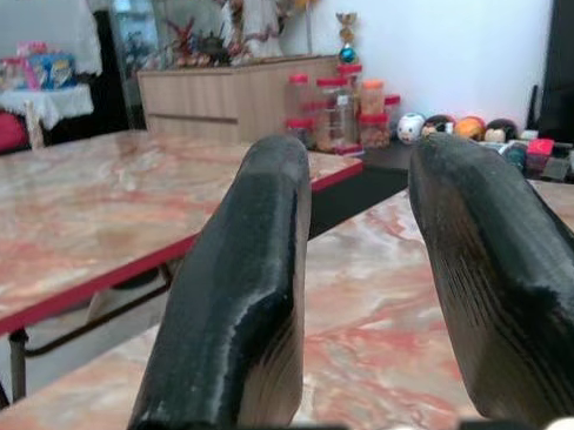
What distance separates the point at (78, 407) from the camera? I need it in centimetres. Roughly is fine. 35 cm
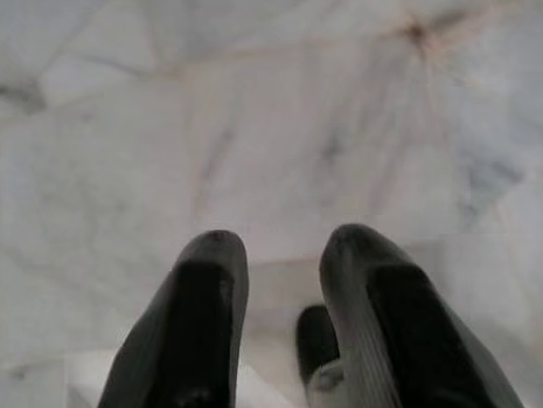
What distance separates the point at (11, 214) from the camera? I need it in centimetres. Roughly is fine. 75 cm
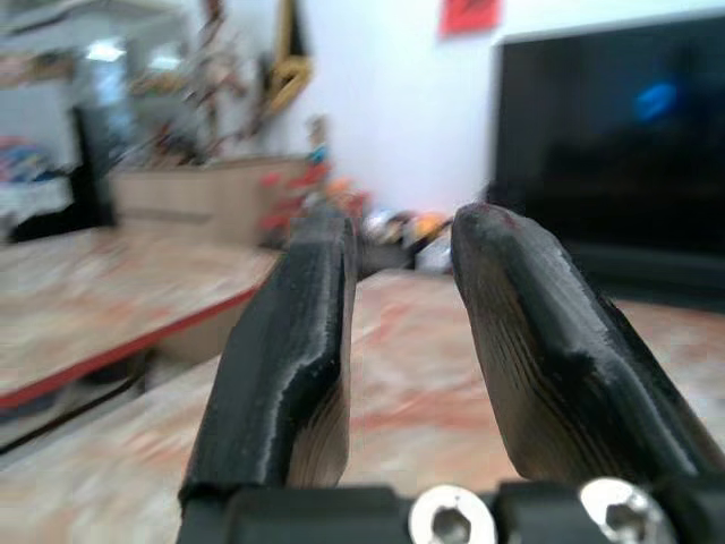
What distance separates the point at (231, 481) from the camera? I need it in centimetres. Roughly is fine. 7 cm
